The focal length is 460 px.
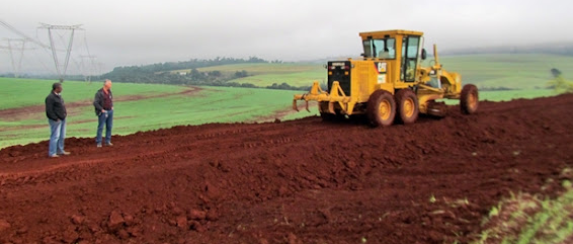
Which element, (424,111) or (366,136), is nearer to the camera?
(366,136)

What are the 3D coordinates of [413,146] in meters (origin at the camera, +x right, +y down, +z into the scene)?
(2.79, 0.53, 10.16)

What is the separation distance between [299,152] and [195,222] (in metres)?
3.03

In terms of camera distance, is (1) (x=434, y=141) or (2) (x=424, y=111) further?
(2) (x=424, y=111)

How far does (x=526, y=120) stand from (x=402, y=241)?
31.6ft

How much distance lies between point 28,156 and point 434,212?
7995 millimetres

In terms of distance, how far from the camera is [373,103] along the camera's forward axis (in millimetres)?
11386

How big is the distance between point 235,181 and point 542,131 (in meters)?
8.70

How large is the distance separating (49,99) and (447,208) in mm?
7722

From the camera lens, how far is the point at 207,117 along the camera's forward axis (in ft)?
64.8

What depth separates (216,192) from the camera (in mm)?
7111

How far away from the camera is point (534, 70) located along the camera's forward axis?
135 ft

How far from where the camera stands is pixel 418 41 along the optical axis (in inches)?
509

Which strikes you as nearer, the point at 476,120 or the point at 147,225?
the point at 147,225

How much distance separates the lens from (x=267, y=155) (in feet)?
27.6

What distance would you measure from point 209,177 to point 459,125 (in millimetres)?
7135

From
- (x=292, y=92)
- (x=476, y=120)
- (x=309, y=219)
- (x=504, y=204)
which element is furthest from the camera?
(x=292, y=92)

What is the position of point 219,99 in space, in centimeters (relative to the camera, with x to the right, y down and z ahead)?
(-454, -150, 3112)

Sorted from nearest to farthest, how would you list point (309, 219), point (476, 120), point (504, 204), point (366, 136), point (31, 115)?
1. point (504, 204)
2. point (309, 219)
3. point (366, 136)
4. point (476, 120)
5. point (31, 115)

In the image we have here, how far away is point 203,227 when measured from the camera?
6.20 meters

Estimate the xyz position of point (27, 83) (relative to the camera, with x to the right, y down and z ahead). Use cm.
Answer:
(-2220, -330, 3949)

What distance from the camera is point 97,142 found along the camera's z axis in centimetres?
1026

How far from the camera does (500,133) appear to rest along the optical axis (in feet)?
37.6
